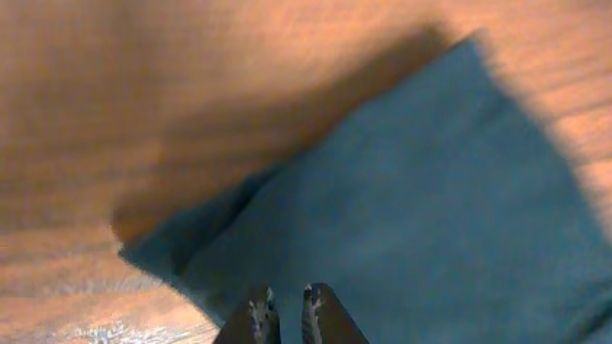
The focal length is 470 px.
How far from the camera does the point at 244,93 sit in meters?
0.19

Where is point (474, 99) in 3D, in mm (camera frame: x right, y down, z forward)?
(77, -33, 215)

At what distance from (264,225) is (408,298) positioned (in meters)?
0.07

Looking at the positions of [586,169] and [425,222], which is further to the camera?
[586,169]

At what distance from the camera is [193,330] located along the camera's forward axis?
17.4cm

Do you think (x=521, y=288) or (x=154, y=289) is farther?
(x=521, y=288)

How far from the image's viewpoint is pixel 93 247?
0.16m

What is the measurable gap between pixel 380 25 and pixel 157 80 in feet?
0.36

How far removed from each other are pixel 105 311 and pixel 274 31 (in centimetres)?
12.9

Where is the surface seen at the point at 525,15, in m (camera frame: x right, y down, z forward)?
(0.124, -0.089, 0.264)

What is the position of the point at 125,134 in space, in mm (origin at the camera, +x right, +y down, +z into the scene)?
(-67, -14, 173)

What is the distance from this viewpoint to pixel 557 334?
0.723 ft

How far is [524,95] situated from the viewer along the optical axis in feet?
0.84

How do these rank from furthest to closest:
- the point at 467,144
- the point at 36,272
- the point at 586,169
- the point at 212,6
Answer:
1. the point at 586,169
2. the point at 467,144
3. the point at 212,6
4. the point at 36,272

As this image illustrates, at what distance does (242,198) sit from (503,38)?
171mm

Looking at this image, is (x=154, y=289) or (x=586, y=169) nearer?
(x=154, y=289)

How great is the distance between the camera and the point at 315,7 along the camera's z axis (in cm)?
21.1

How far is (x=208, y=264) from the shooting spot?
0.578 ft

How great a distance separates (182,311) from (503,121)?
16.0cm

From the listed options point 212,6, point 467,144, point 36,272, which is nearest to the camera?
point 36,272

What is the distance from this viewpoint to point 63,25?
0.17 meters

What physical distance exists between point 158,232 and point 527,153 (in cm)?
16.5

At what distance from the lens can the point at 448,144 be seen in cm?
21.0
